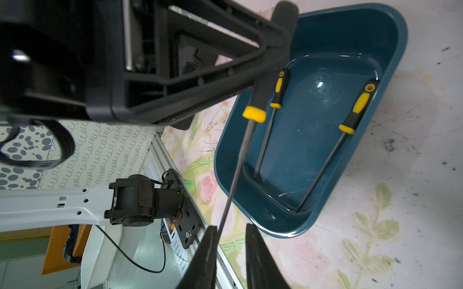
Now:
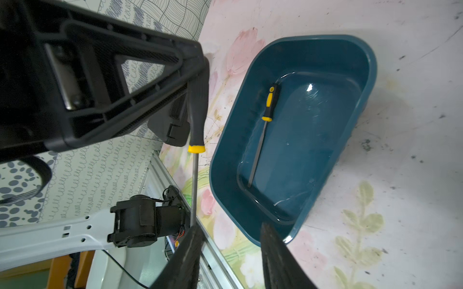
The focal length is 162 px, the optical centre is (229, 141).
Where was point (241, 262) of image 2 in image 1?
[237, 253]
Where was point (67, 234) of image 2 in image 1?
[63, 204]
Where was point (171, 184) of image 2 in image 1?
[171, 167]
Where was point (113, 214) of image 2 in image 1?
[111, 190]
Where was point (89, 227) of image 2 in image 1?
[86, 200]
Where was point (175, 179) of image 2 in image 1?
[176, 163]
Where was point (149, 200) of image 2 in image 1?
[149, 180]
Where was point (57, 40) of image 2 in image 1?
moved
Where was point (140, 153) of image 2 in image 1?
[142, 133]
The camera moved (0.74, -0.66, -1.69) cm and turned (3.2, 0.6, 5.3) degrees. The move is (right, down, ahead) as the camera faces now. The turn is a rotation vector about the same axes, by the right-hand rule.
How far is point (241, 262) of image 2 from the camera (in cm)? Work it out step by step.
Match in image 1: (237, 253)
Lens distortion: small, but non-square pixels can throw off triangulation
Depth ≈ 28.3 cm
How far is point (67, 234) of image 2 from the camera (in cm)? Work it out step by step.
Match in image 1: (63, 204)
Lens distortion: small, but non-square pixels can throw off triangulation
Depth ≈ 27.9 cm
